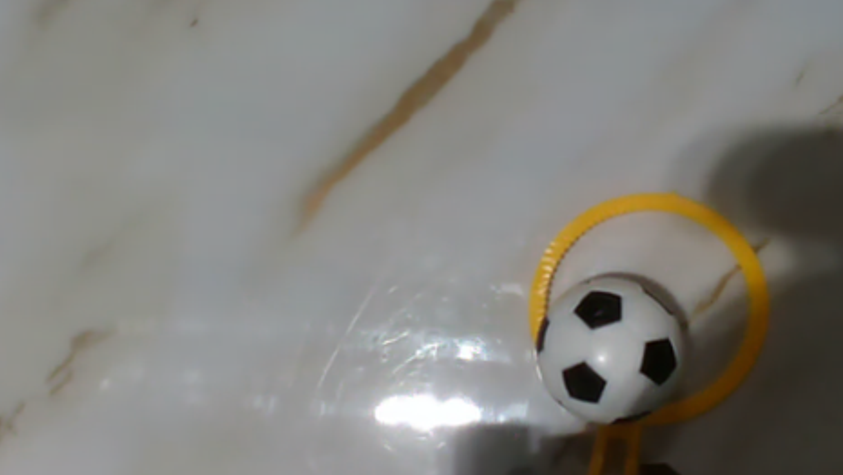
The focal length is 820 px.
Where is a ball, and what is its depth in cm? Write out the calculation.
Pixel: (611, 330)
Edge pixels: (610, 276), (610, 421)
Size in the image = 421 - 276 = 145 px
True size ≈ 3.4 cm
Distance = focal length * true size / size in the image = 820 * 3.4 / 145 = 19.2 cm
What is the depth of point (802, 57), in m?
0.21
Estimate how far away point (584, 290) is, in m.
0.19
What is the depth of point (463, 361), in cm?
22.3
